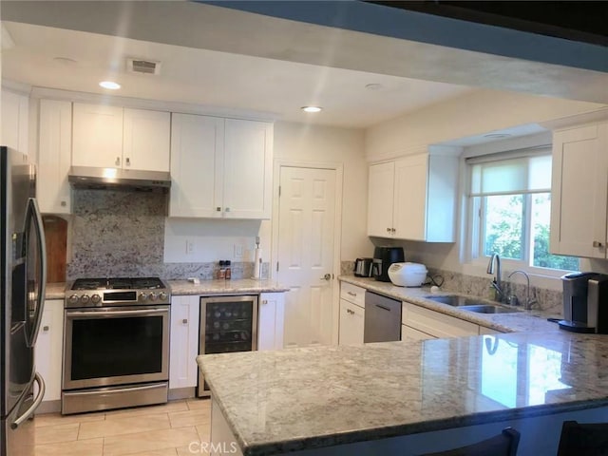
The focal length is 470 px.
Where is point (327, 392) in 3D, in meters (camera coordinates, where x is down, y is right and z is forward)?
(0.52, 0.07, 1.49)

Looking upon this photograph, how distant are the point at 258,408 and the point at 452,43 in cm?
136

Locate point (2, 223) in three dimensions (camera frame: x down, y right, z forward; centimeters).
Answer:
(-2, -126, 196)

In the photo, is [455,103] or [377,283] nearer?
[455,103]

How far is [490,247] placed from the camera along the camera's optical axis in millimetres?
3865

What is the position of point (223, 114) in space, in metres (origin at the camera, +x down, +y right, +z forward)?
(-0.97, -0.69, 4.03)

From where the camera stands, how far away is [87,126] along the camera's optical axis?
12.0 ft

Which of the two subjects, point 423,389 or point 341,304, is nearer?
point 423,389

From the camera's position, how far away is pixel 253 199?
4.17 metres

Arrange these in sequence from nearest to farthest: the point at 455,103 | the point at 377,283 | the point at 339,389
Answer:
the point at 339,389 → the point at 455,103 → the point at 377,283

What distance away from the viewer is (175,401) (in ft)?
12.2

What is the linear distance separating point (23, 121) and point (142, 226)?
1196 millimetres

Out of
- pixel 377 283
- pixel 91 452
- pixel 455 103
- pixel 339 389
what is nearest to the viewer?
pixel 339 389

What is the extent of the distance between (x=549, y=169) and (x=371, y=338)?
198 centimetres

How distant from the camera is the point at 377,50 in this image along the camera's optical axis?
1.67m

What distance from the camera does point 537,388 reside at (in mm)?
1574

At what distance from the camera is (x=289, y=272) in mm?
4680

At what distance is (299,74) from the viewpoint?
3.06m

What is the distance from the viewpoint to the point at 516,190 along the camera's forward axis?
141 inches

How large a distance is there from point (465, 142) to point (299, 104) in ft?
4.47

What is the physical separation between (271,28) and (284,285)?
3.23 m

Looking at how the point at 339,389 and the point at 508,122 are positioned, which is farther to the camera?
the point at 508,122

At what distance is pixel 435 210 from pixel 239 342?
199 centimetres
